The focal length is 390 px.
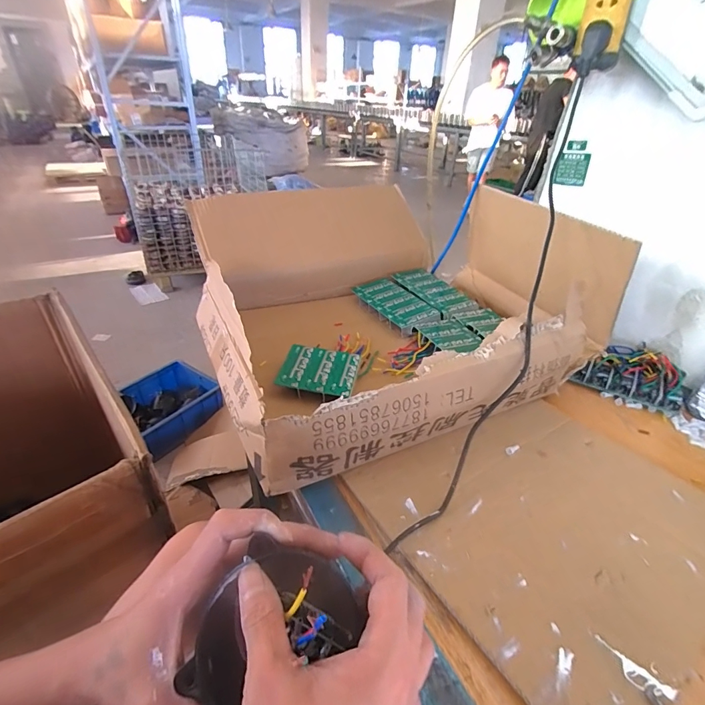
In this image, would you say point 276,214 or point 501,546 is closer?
point 501,546

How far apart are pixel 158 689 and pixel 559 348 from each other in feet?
1.72

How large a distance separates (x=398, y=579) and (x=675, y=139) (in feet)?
2.38

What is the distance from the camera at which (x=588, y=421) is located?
570mm

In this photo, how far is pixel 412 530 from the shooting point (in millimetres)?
406

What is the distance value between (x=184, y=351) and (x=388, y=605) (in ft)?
6.97

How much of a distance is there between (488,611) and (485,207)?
66.3 cm

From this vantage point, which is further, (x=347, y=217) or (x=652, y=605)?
(x=347, y=217)

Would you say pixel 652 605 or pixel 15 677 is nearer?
pixel 15 677

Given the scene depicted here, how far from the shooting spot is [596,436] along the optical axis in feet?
1.78

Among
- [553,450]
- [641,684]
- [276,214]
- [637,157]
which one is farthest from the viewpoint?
[276,214]

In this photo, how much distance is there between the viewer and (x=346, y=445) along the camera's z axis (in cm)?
42.4

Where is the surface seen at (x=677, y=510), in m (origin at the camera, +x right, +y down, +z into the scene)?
(0.359, 0.175, 0.436)

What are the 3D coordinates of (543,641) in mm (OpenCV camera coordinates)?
(158, 239, 325)

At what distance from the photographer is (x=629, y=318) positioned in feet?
2.35

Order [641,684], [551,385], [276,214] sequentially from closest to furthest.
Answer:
1. [641,684]
2. [551,385]
3. [276,214]

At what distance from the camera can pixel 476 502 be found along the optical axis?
44.0cm

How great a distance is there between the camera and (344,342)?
2.011 ft

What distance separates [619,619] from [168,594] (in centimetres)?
36.8

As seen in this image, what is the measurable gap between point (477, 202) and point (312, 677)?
30.37 inches

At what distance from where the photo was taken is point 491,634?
0.33 meters

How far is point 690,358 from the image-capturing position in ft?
2.12

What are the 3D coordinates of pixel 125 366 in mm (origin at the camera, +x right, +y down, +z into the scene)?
(-1192, 75, 2066)
